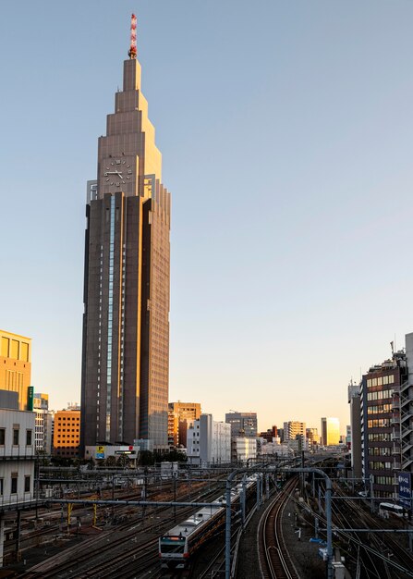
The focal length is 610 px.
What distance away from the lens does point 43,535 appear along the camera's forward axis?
64375 mm

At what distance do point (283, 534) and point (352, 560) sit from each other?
46.7ft

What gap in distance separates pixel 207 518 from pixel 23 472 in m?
18.3

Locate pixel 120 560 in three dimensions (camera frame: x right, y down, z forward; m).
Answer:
(-7.00, 22.10, 50.06)

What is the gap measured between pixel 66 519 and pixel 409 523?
4137cm

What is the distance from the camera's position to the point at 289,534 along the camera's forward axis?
2554 inches

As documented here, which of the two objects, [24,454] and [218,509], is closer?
[24,454]

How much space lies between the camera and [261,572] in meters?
45.7

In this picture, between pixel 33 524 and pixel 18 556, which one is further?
pixel 33 524

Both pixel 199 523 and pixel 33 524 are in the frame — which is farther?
pixel 33 524

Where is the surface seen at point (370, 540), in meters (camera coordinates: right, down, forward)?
(16.59, 25.45, 62.34)

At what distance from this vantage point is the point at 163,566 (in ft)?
153

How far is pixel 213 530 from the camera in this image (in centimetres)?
5991

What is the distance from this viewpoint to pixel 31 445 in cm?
4875

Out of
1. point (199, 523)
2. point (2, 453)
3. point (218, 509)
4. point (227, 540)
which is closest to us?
point (227, 540)

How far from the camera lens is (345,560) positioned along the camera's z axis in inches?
2004

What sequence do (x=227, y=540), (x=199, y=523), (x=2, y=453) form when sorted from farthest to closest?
(x=199, y=523)
(x=2, y=453)
(x=227, y=540)

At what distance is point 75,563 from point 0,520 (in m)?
7.84

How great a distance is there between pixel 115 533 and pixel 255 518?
66.8ft

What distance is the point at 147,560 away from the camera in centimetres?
5022

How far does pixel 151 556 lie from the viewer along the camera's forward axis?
52.2 metres

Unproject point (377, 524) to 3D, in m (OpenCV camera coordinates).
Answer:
(20.62, 28.37, 74.12)

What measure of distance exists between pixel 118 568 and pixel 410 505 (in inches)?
1437
